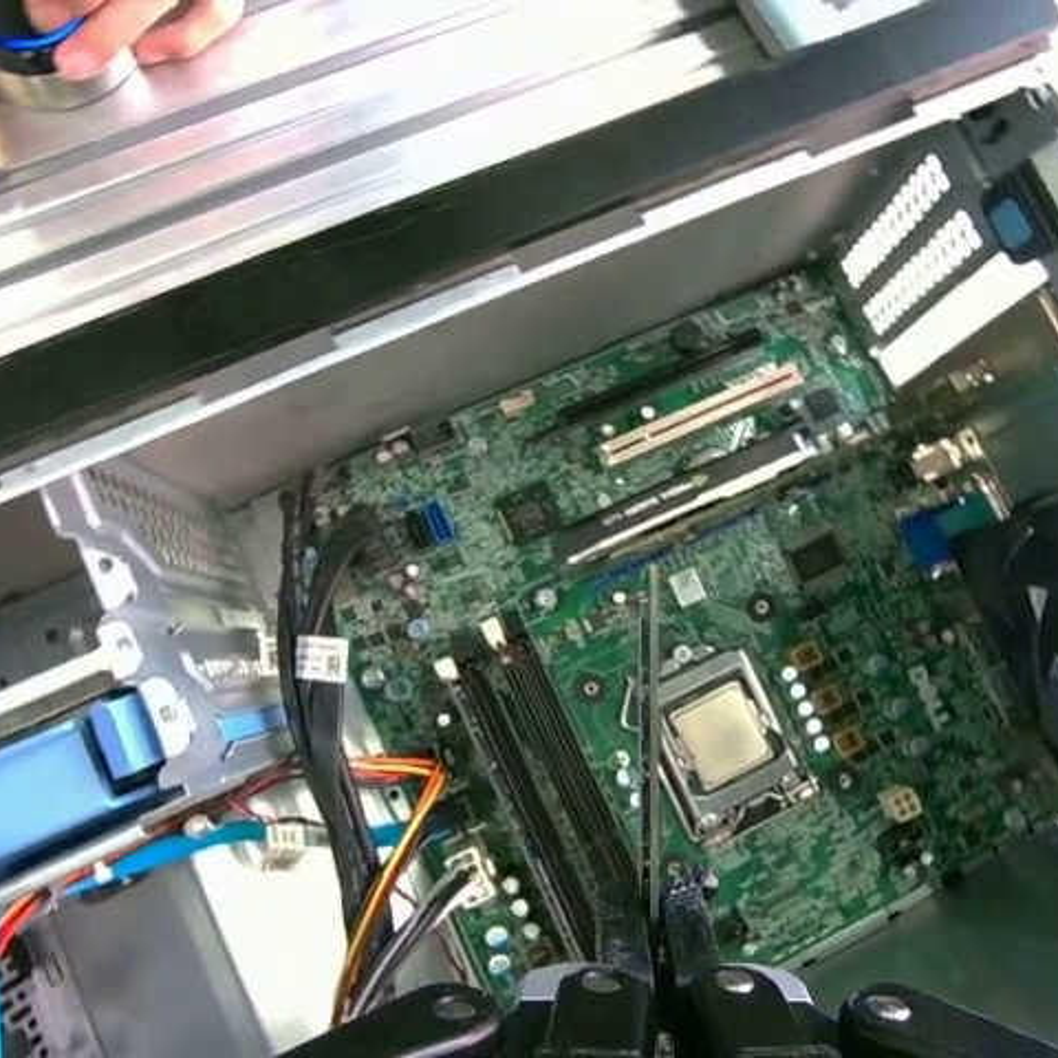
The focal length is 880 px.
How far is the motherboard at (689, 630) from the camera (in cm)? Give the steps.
True size ≈ 25.1 cm
Edge pixels: (578, 360), (823, 953)
Size in pixels = √((823 - 578)² + (953 - 360)²) = 642 px
Distance = focal length · true size / size in pixels = 880 · 25.1 / 642 = 34.4 cm
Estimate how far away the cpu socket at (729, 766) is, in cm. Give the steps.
True size ≈ 6.6 cm
Edge pixels: (679, 670), (760, 824)
Size in pixels = √((760 - 679)² + (824 - 670)²) = 174 px
Distance = focal length · true size / size in pixels = 880 · 6.6 / 174 = 33.4 cm
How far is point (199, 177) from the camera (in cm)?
36.4
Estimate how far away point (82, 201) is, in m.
0.36
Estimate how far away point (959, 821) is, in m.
0.34
